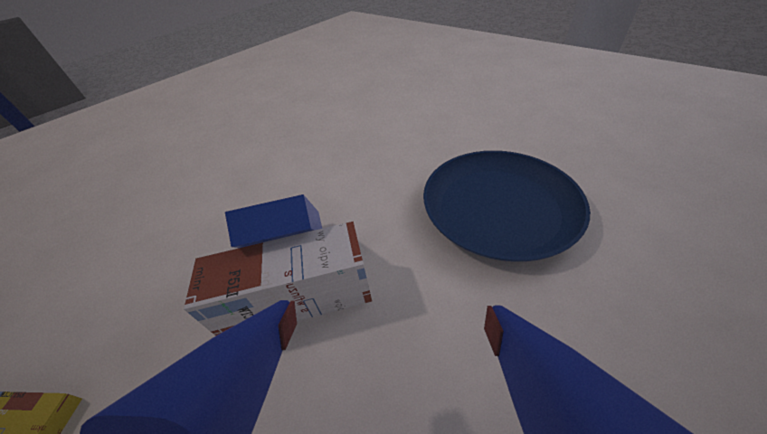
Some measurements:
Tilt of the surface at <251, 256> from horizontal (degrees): 0
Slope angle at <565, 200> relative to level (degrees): 34
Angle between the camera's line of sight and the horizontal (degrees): 46
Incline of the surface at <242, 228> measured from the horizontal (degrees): 36
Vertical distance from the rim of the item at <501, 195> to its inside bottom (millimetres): 14
